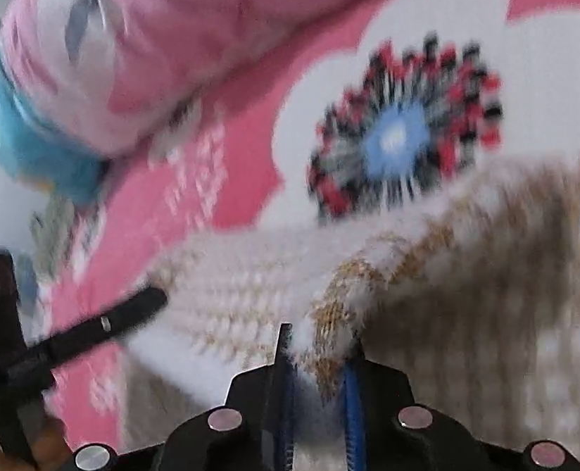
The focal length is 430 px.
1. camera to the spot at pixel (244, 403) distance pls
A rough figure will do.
roughly 0.09 m
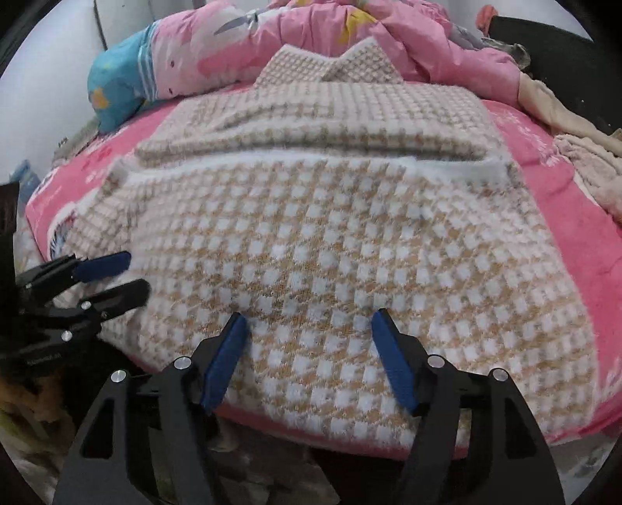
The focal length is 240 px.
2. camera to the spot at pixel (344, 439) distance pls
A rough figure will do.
roughly 0.09 m
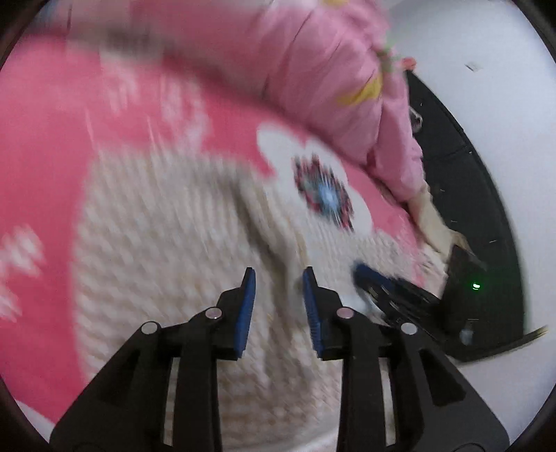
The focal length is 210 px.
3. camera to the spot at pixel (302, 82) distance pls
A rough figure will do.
roughly 0.27 m
